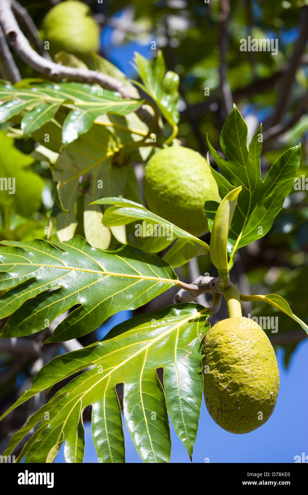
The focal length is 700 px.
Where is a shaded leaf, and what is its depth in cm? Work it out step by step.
Pixel: (153, 231)
Edge pixels: (96, 200), (205, 254)
Apparent size = √((205 - 96)² + (254 - 200)²) = 122 px
Real size ≈ 18.9 cm
Distance from the camera = focal length × real size / apparent size = 700 × 18.9 / 122 = 108.4 cm
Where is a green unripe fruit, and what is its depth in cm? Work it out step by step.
Pixel: (239, 374)
Edge pixels: (235, 318), (244, 432)
Apparent size = √((244 - 235)² + (432 - 318)²) = 114 px
Real size ≈ 14.7 cm
Distance from the camera = focal length × real size / apparent size = 700 × 14.7 / 114 = 90.3 cm
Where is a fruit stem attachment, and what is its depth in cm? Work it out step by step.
Pixel: (233, 301)
Edge pixels: (231, 285), (235, 317)
Apparent size = √((235 - 231)² + (317 - 285)²) = 32 px
Real size ≈ 4.5 cm
Distance from the camera = focal length × real size / apparent size = 700 × 4.5 / 32 = 98.4 cm
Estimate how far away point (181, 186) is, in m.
1.150
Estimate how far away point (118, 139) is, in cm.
130.9
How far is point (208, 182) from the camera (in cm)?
115.6
